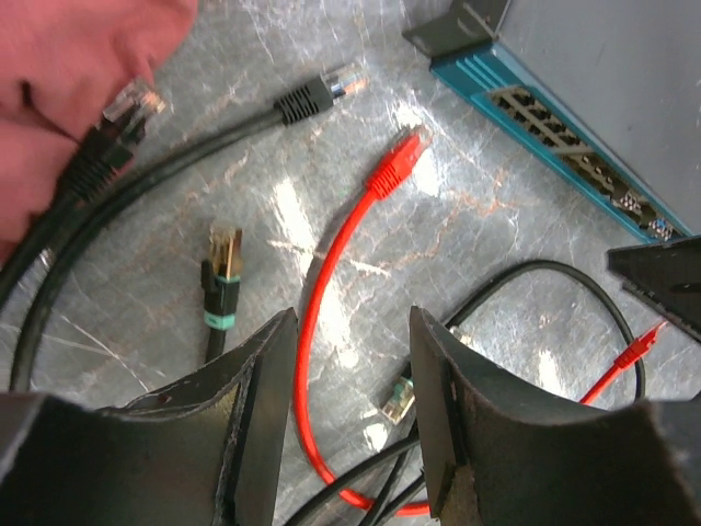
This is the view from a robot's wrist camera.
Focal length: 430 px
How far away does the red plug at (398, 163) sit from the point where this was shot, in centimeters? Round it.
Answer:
About 20 centimeters
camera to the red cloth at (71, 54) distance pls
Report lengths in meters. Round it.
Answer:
About 0.12 meters
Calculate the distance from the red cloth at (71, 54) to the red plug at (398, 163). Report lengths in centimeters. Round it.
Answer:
About 13 centimeters
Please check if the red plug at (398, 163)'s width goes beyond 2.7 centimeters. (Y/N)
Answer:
N
